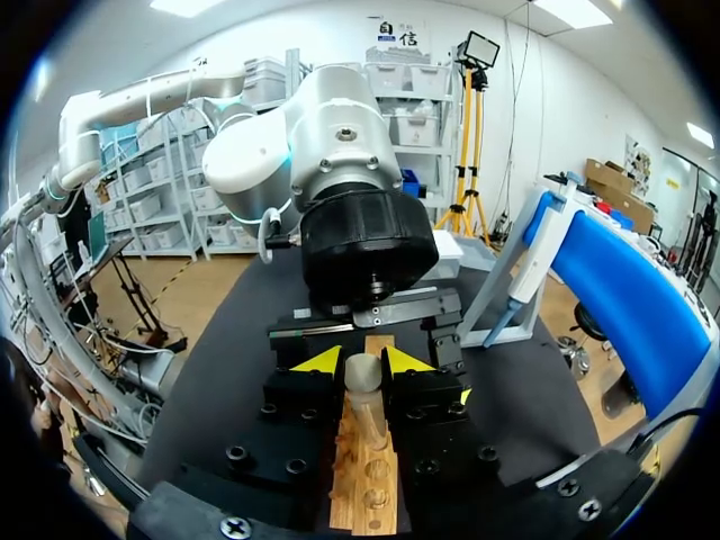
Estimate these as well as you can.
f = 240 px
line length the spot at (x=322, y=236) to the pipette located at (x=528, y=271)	20.7 centimeters
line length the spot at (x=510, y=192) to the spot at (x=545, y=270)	253.7 centimeters
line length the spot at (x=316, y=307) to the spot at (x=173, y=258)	308.9 centimeters
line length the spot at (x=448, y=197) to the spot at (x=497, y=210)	95.6 centimeters
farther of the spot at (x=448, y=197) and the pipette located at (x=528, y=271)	the spot at (x=448, y=197)
